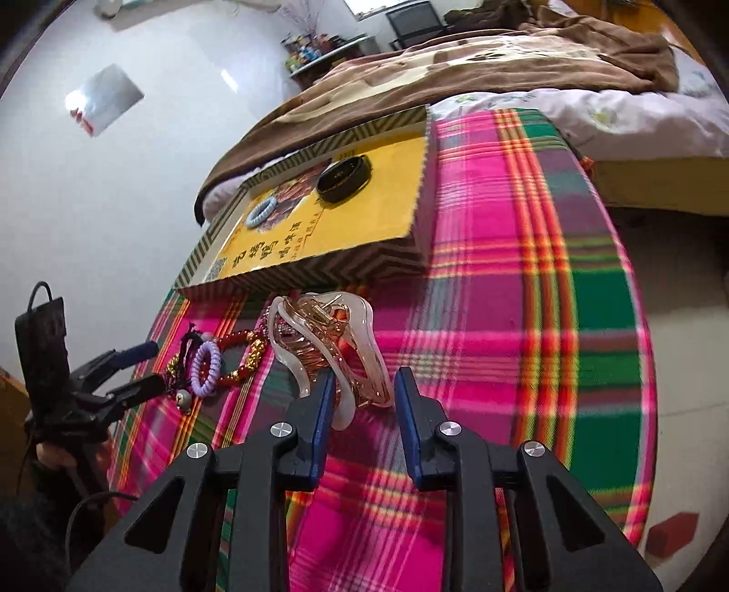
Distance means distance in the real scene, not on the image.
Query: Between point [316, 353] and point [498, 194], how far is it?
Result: About 17.2 centimeters.
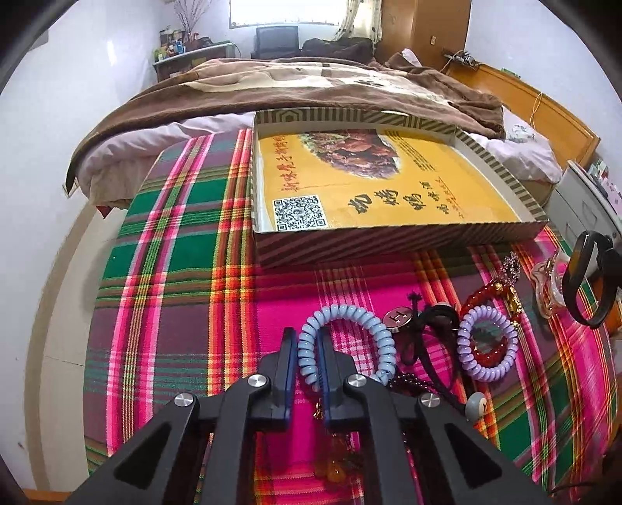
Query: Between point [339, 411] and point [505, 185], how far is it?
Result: About 34.8 centimeters.
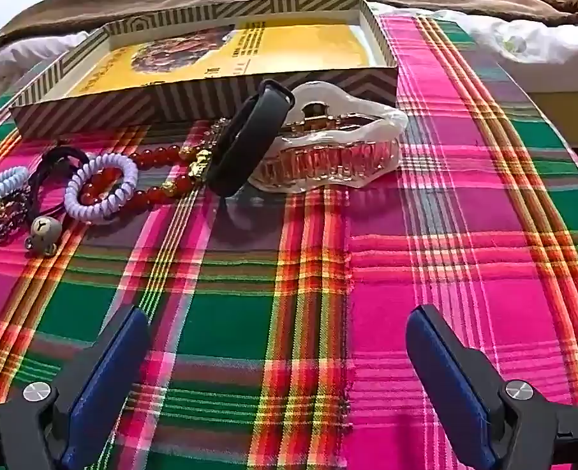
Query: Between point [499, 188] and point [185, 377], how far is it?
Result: About 19.2 centimeters.
